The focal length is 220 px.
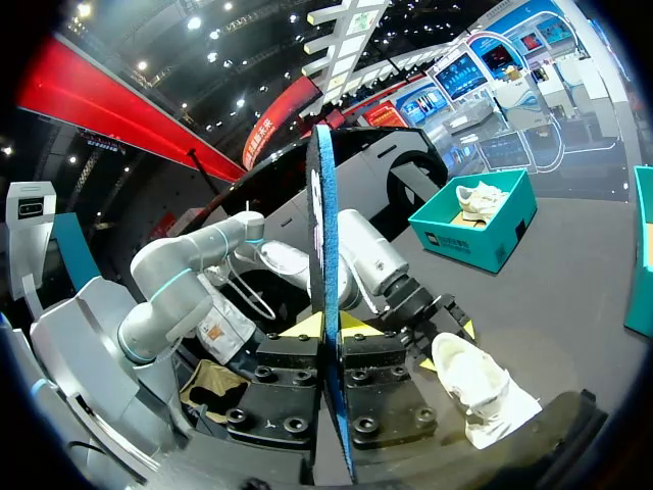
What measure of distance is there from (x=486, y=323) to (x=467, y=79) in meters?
7.58

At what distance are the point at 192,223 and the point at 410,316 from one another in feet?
10.21

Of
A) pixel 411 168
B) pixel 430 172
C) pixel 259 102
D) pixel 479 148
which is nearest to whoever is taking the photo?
pixel 411 168

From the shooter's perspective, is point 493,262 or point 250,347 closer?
point 493,262

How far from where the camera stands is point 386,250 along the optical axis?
40.5 centimetres

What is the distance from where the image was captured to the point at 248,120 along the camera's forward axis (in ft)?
18.09

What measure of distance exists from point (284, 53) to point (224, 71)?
167.6cm

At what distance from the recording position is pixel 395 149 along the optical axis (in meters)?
2.73

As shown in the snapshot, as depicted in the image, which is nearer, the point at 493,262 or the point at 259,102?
the point at 493,262

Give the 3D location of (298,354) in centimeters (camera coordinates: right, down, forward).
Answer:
(-1.2, 4.6, 7.3)

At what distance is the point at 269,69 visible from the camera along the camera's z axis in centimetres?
455.6

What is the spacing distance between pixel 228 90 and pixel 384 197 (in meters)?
5.16

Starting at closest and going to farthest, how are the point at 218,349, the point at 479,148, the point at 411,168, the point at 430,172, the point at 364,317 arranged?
the point at 364,317 → the point at 411,168 → the point at 218,349 → the point at 430,172 → the point at 479,148

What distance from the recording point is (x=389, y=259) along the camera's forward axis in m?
0.39

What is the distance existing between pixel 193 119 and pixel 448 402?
22.776 ft

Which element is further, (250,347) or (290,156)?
(290,156)

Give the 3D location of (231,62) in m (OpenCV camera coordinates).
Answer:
(-2.455, -4.234, 3.619)

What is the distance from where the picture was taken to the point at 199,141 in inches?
203.87

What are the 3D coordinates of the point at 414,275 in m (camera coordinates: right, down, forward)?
(0.288, 0.138, 0.698)

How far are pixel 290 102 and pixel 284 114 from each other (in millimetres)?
438

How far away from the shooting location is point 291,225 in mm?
2678

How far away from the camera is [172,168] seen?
197.05 inches

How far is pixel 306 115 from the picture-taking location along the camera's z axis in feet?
18.86
